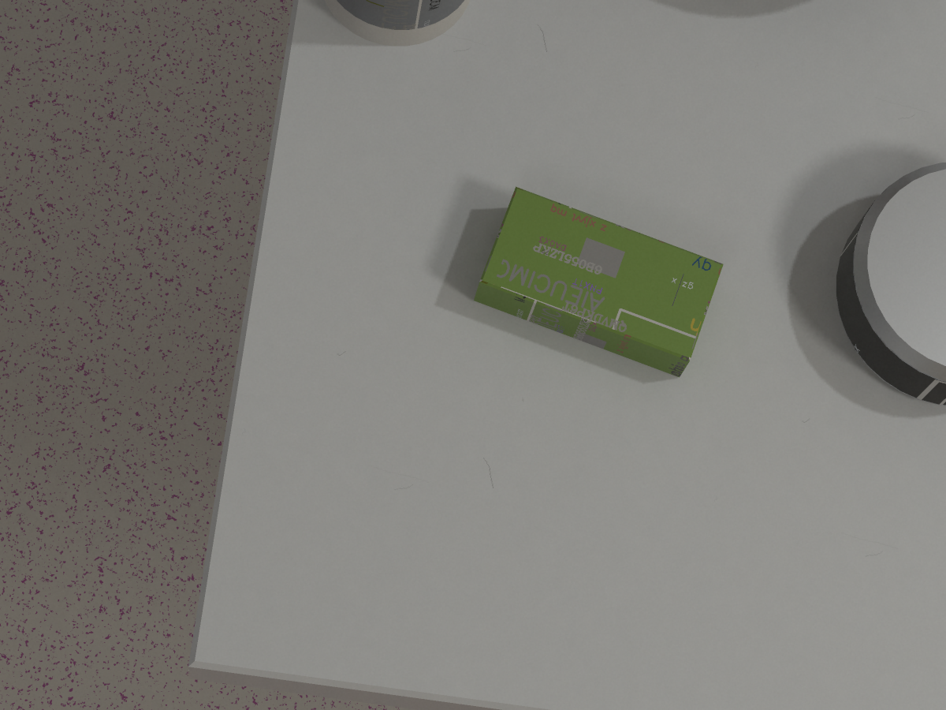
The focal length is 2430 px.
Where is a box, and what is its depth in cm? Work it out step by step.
Pixel: (598, 282)
Edge pixels: (494, 243), (703, 321)
Apparent size = √((703 - 494)² + (321 - 243)²) = 223 px
Real size ≈ 7.9 cm
Distance = focal length × real size / apparent size = 2430 × 7.9 / 223 = 86.1 cm
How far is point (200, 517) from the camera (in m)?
1.783
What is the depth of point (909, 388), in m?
0.878
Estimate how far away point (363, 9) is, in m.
0.885
